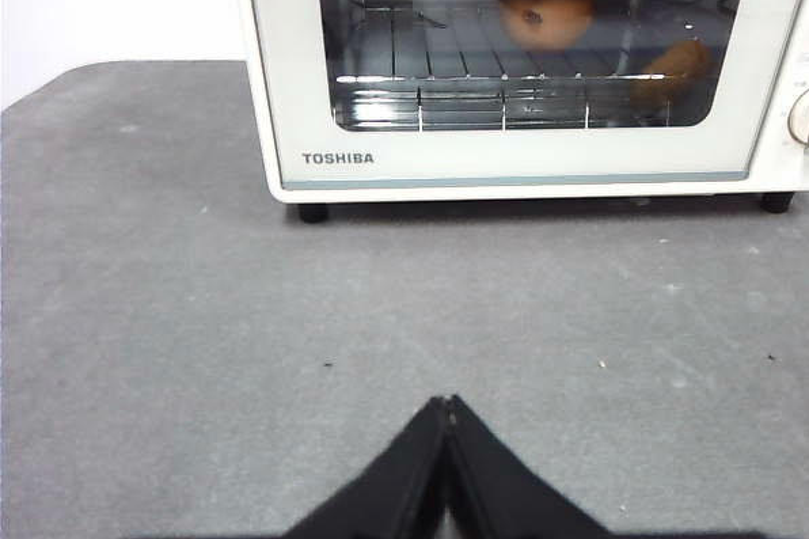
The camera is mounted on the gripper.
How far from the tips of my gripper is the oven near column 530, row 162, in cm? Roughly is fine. Distance from the claw tips to the oven near column 530, row 162 is estimated at 29 centimeters.
